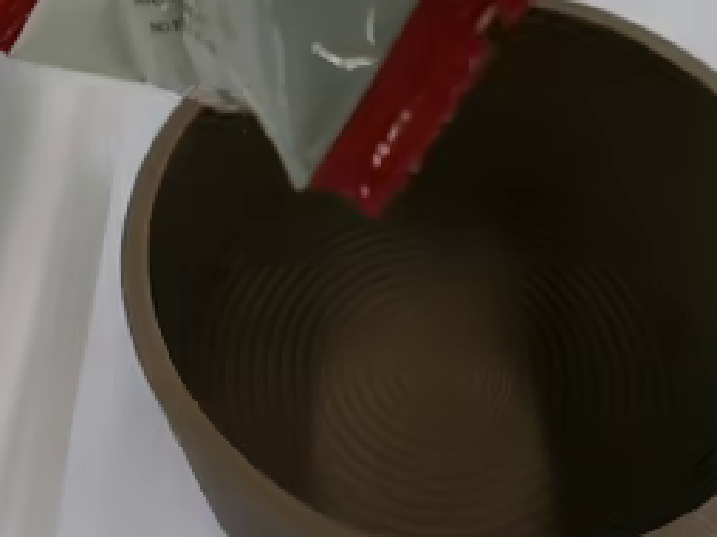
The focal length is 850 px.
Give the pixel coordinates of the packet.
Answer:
(292,12)

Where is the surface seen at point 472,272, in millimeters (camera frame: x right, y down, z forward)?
(40, 1, 300)

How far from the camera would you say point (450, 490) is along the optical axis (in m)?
0.269

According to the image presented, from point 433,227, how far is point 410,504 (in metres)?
0.093

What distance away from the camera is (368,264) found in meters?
0.294

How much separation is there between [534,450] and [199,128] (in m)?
0.146

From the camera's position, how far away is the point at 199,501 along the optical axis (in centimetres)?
27.3

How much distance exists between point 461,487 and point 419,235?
0.085 m

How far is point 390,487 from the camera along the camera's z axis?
0.269 m

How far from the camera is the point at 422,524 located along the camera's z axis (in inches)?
10.37

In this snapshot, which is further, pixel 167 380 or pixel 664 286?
pixel 664 286

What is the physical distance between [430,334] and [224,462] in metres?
0.131

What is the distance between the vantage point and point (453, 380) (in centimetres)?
28.8

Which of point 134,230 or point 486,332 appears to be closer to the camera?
point 134,230

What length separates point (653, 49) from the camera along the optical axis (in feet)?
0.791

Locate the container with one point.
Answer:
(173, 382)

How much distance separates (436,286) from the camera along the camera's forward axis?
300mm

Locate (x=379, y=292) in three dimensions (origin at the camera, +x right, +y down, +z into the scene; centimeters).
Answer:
(0.7, 0.8, 29.7)
